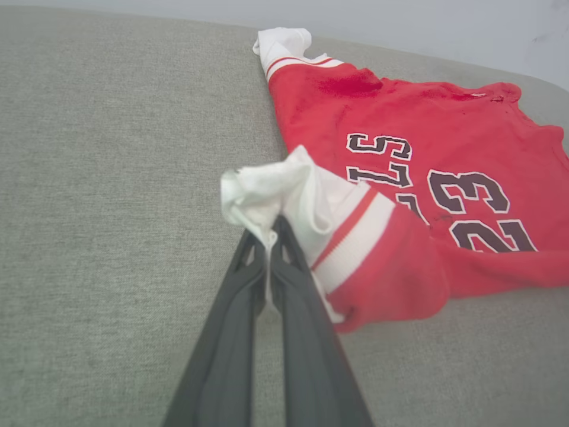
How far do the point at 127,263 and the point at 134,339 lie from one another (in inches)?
1.67

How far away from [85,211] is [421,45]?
2.330ft

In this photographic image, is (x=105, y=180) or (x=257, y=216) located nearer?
(x=257, y=216)

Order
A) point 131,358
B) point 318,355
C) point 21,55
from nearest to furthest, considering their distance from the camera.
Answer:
point 318,355, point 131,358, point 21,55

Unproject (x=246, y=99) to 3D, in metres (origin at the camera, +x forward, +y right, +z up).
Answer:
(0.269, -0.036, 0.108)

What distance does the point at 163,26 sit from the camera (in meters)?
0.334

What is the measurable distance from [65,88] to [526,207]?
0.423 metres

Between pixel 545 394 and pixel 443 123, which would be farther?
pixel 443 123

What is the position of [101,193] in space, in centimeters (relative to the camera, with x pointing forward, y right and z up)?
(18.6, -11.9, 1.3)

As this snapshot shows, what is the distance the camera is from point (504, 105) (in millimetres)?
358

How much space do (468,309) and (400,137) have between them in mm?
158

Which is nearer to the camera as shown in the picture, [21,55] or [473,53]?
[21,55]

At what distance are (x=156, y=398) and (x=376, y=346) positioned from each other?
0.414 feet

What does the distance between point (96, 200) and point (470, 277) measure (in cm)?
25.7

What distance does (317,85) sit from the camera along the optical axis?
0.262 m

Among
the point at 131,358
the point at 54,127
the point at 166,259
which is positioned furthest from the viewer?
the point at 54,127

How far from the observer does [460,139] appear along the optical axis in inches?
11.73

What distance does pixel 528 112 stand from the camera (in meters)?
0.384

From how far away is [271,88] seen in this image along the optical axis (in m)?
0.256

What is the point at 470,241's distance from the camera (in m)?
0.231

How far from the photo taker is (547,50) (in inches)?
26.26

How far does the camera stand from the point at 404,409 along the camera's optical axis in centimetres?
16.9

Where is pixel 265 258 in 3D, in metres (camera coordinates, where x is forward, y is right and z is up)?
(0.083, -0.005, -0.013)
